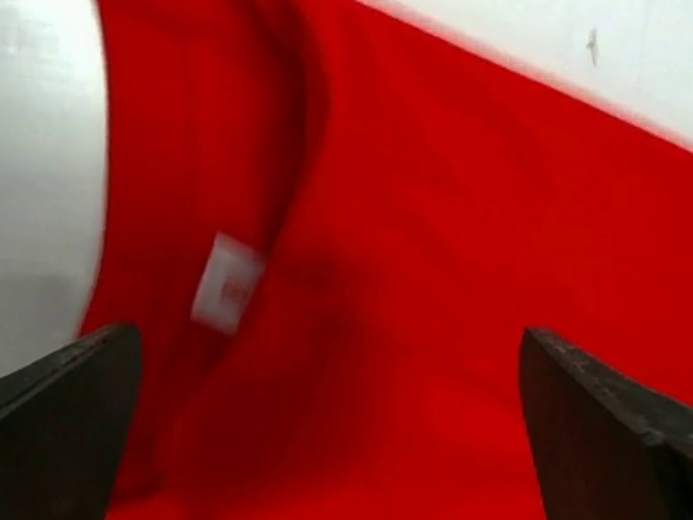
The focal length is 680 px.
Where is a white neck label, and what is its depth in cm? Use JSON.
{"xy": [226, 281], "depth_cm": 19.9}
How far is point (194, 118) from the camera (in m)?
0.18
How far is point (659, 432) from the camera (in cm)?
8.7
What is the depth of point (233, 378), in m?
0.21
